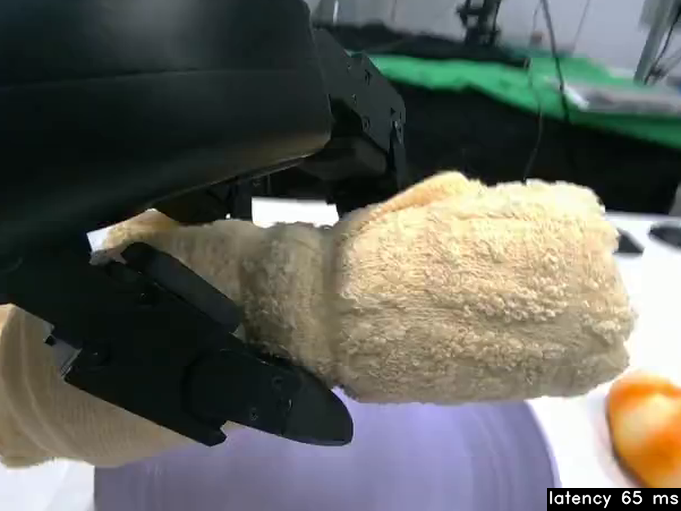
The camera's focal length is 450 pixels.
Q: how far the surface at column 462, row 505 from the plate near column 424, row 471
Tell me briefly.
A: Straight line: 2.2 centimetres.
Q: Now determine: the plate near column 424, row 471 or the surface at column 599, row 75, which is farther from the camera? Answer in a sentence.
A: I'd go with the surface at column 599, row 75.
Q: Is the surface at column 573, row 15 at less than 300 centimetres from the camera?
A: yes
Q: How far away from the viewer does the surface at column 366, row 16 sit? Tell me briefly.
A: Roughly 151.3 centimetres from the viewpoint.
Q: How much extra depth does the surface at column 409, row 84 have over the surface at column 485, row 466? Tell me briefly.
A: Around 49.0 centimetres, I think.
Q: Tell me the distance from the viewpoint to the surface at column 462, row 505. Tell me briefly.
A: Approximately 19.3 centimetres.
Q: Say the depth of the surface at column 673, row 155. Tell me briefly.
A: Looks like 71.5 centimetres.
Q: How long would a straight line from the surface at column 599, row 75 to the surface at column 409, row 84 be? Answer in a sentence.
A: It's about 57.8 centimetres.
